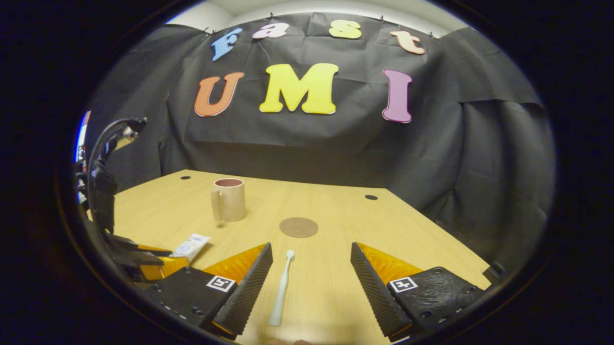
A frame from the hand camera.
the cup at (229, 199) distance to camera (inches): 12.9
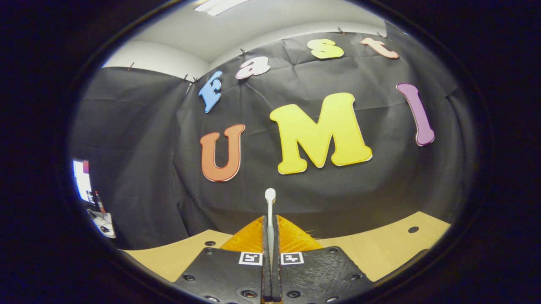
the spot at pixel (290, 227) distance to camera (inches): 4.3
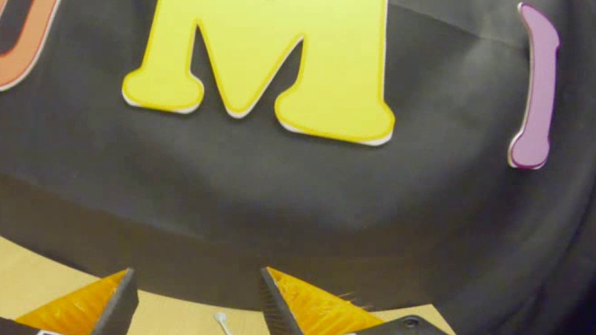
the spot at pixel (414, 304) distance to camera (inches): 17.4
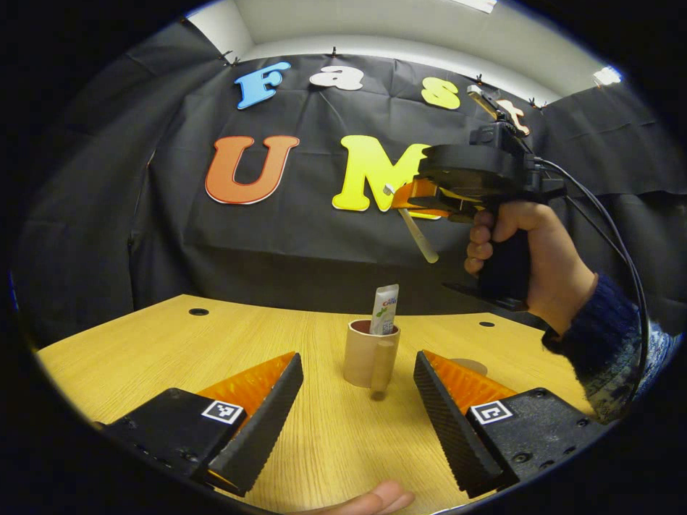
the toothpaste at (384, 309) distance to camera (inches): 10.4
